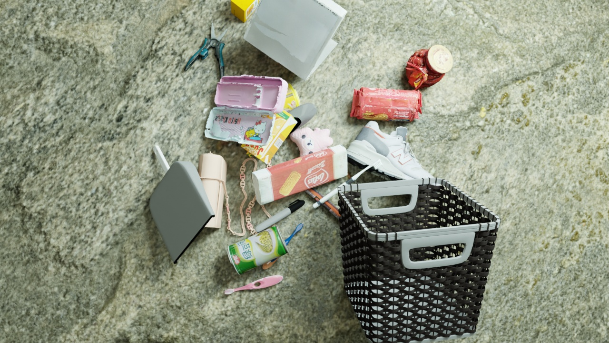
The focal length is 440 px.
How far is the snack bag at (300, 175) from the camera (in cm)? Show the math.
Edge pixels: (254, 189), (347, 158)
Physical span ≈ 21.8 cm
Apparent span = √((347 − 254)² + (189 − 158)²) = 98 px
Depth = focal length × physical span ÷ apparent span = 440 × 21.8 ÷ 98 = 97.9 cm
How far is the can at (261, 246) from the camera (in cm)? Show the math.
Edge pixels: (230, 262), (283, 239)
Physical span ≈ 12.6 cm
Apparent span = √((283 − 230)² + (262 − 239)²) = 58 px
Depth = focal length × physical span ÷ apparent span = 440 × 12.6 ÷ 58 = 95.6 cm
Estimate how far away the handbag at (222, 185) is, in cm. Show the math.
Edge pixels: (251, 156), (251, 234)
Physical span ≈ 17.0 cm
Apparent span = 234 − 156 = 78 px
Depth = focal length × physical span ÷ apparent span = 440 × 17.0 ÷ 78 = 95.9 cm
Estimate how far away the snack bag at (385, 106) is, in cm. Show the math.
Edge pixels: (352, 102), (421, 107)
Physical span ≈ 16.5 cm
Apparent span = √((421 − 352)² + (107 − 102)²) = 69 px
Depth = focal length × physical span ÷ apparent span = 440 × 16.5 ÷ 69 = 105.2 cm
